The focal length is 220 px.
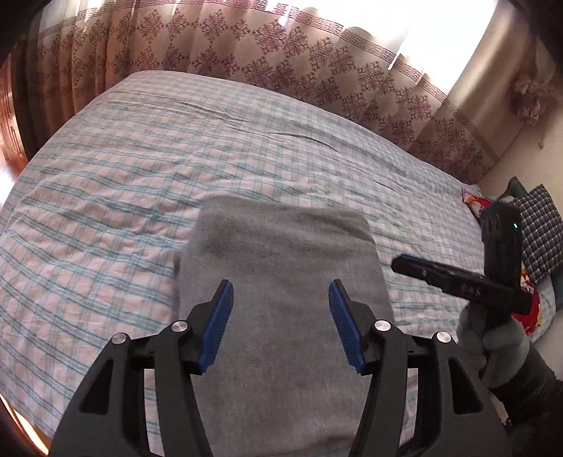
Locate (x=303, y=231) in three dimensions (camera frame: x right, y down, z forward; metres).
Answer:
(0.027, 0.000, 0.242)

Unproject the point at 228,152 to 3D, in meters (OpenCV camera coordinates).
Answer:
(-0.088, -0.136, 0.353)

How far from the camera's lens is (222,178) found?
31.3cm

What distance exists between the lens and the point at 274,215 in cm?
23.8

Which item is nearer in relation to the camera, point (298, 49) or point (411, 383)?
point (411, 383)

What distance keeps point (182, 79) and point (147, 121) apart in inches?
8.68

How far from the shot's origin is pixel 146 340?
6.8cm

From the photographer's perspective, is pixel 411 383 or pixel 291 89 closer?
pixel 411 383

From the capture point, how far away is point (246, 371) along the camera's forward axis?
141mm

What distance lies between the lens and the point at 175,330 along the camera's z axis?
69 millimetres

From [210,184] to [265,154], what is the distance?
137mm

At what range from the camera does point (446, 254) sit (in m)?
0.414

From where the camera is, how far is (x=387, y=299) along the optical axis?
0.245 metres

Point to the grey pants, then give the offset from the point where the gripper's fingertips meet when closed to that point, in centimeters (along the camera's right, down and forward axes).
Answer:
[281, 281], offset (0.3, 1.3, 7.1)

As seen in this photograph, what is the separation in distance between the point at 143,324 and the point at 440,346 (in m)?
0.220

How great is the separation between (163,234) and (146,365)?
0.665 feet

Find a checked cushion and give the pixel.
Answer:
[538, 232]

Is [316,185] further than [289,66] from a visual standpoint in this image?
No

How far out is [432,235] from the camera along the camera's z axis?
43.9 centimetres

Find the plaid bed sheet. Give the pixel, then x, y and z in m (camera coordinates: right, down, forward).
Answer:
(122, 175), at (-0.226, -0.080, 0.247)
